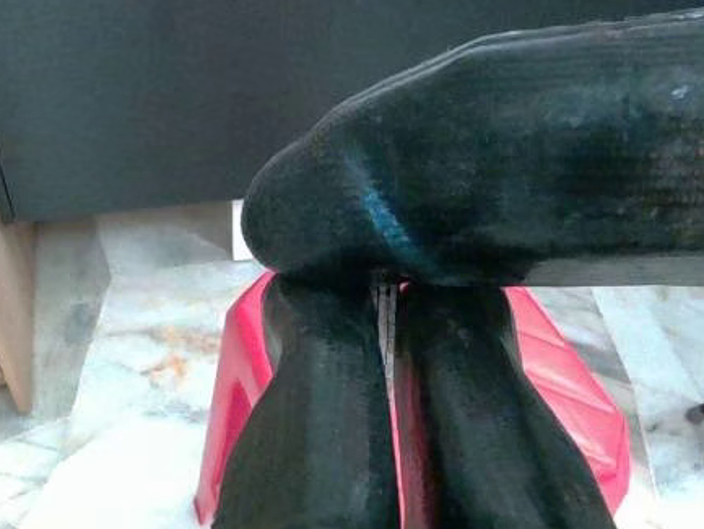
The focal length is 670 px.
Question: Checking: how far is the spot at column 210, row 235 from my camera right now?
Answer: 50.6 inches.

Question: How much distance separates the camera from the spot at column 143, row 259?
Answer: 47.8 inches.

Question: What's the range from the camera to the spot at column 623, row 337?
Answer: 48.0 inches.

Question: what depth is the spot at column 145, row 409 at
Answer: 38.7 inches.

Question: Is the spot at column 571, row 183 nearer the camera than the spot at column 26, row 262, or is it the reverse?
Answer: The spot at column 571, row 183.

